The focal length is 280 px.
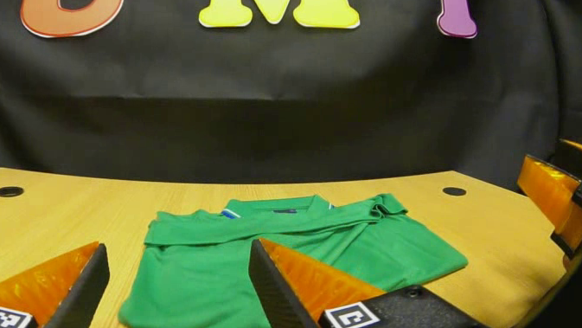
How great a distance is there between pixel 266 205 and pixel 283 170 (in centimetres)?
14.6

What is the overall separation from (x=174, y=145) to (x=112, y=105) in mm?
154

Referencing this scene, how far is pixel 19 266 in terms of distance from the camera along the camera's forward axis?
165mm

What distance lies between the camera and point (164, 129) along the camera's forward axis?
1.571 feet

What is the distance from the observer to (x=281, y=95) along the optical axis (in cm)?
52.6

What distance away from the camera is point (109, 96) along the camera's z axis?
1.404ft

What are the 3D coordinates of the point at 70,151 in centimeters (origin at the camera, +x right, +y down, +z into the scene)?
(-44.0, -1.1, 43.3)

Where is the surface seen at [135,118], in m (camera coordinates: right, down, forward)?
(-0.291, -0.094, 0.456)

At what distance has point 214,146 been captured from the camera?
1.698 feet

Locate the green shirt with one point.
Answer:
(219, 277)

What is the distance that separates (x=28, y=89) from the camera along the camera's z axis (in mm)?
362

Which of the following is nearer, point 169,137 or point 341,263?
point 341,263

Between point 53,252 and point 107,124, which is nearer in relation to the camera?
point 53,252

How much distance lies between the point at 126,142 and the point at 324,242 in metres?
0.411

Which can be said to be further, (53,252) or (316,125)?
(316,125)

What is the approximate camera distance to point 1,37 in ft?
0.965

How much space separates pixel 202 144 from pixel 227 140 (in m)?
0.048

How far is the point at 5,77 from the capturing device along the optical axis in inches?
13.00
